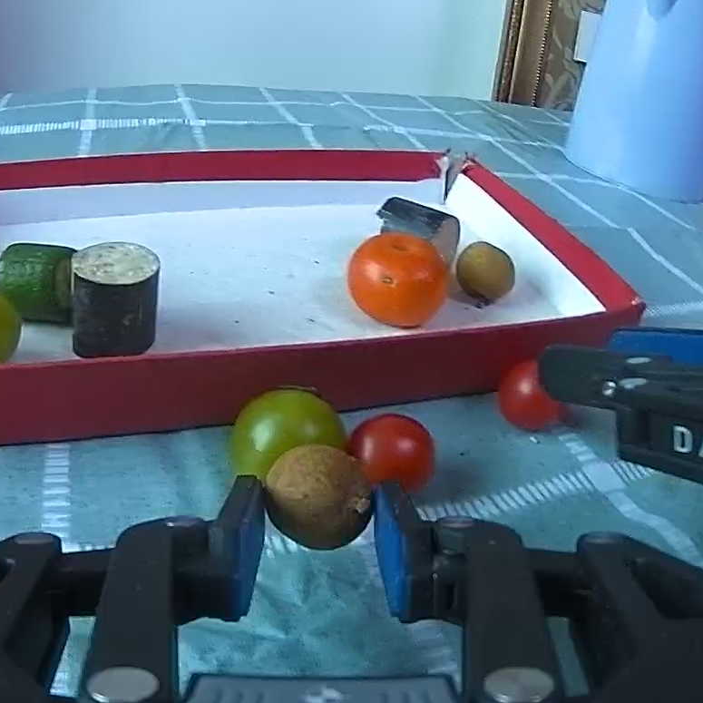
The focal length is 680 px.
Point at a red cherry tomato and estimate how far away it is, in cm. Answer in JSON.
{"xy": [394, 450], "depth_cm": 19.5}
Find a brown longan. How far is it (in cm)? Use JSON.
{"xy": [319, 498], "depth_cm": 13.7}
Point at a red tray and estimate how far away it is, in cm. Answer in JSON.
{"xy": [179, 403], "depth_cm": 21.2}
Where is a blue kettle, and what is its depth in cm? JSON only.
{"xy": [655, 72], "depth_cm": 51.1}
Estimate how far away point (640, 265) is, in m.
0.39
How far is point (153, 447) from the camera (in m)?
0.21
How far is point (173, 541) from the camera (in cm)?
9.7
